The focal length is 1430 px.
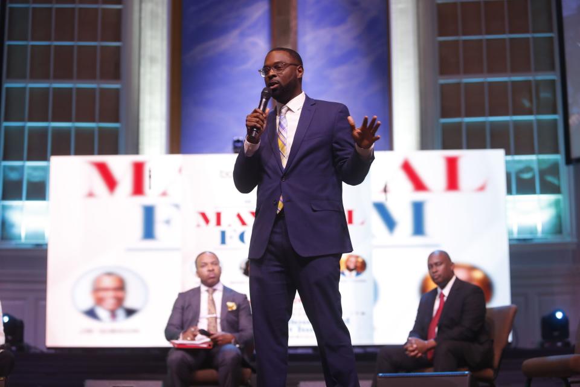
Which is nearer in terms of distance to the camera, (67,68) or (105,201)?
(105,201)

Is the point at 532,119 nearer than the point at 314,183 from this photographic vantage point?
No

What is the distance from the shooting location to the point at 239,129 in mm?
14023

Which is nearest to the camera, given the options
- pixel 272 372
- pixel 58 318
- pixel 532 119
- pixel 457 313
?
pixel 272 372

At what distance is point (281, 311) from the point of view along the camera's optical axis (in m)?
4.70

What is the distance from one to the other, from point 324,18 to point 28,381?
224 inches

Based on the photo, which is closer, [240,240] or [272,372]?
[272,372]

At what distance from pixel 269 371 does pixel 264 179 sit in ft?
2.29

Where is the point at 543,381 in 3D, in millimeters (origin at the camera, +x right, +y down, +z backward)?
(1763, 1309, -9937)

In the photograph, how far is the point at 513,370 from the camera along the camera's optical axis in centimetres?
1059

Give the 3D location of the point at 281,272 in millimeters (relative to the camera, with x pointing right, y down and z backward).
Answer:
(-27, 263, -4758)

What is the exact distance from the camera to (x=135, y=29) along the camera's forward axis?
13.8 m

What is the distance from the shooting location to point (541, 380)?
33.0 feet

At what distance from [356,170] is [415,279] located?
5886 millimetres

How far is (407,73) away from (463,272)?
369 centimetres

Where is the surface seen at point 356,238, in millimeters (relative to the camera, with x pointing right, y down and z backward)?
(490, 334, -10586)

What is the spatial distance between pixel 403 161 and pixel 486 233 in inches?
32.5

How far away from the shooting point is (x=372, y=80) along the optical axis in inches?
554

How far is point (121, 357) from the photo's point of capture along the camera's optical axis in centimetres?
1210

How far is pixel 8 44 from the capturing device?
14.1 m

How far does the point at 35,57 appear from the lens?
46.1ft

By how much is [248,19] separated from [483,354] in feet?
22.2

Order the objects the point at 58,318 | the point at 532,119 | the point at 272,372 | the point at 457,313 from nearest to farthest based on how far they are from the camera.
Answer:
the point at 272,372
the point at 457,313
the point at 58,318
the point at 532,119
